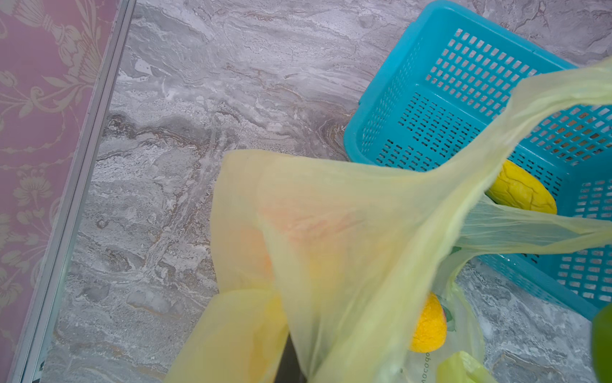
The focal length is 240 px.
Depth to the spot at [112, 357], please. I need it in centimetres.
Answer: 27.9 cm
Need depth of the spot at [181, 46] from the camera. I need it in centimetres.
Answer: 40.5 cm
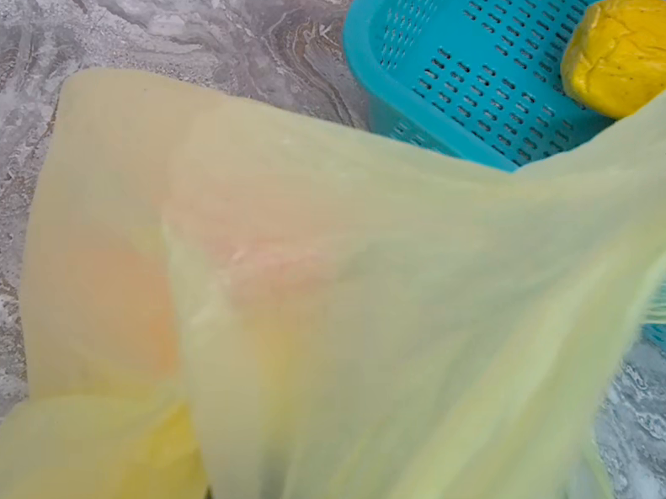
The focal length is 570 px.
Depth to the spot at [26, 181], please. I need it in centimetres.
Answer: 31.2 cm
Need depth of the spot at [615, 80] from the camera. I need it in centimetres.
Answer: 35.6 cm
